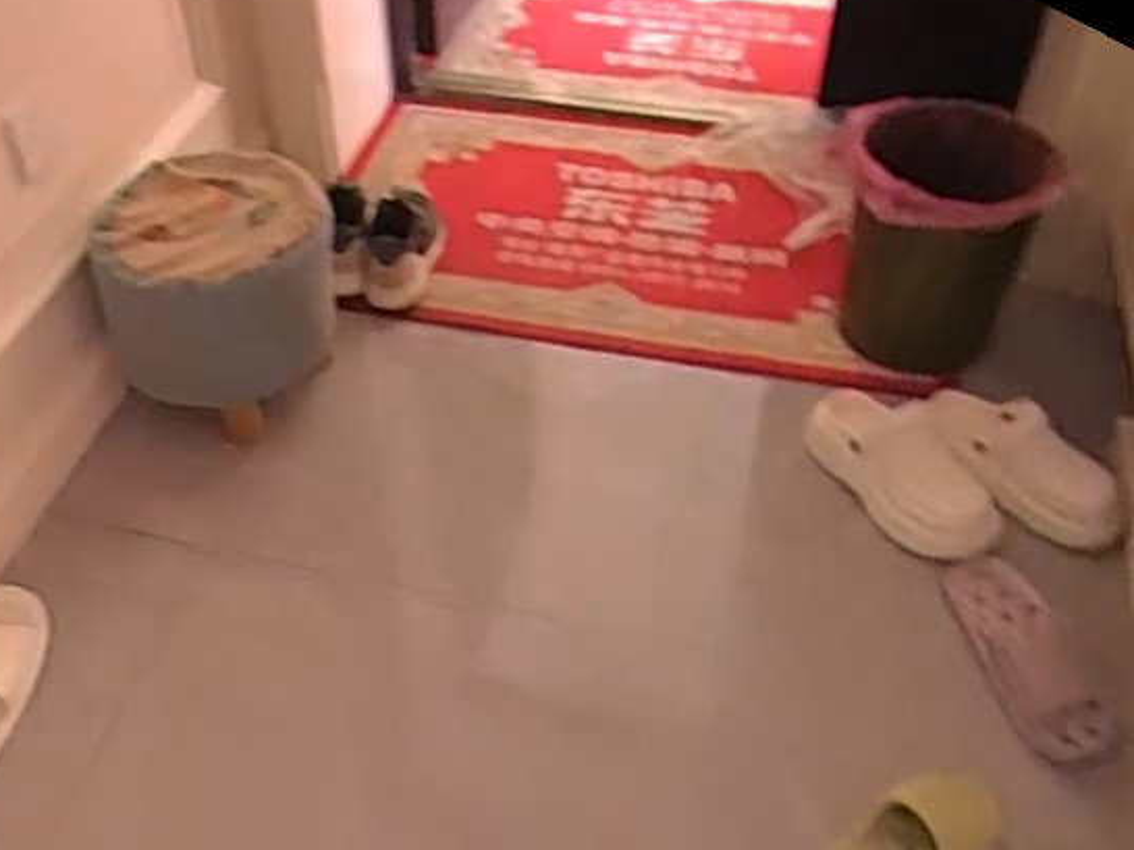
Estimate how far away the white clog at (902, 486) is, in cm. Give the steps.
Opposite edges: (829, 392), (981, 554)
Real span: about 26.5 cm
Span in pixels = sqrt((981 - 829)^2 + (554 - 392)^2) = 222 px
Focal length: about 1190 px
Depth = focal length * real span / span in pixels = 1190 * 26.5 / 222 = 142.0 cm
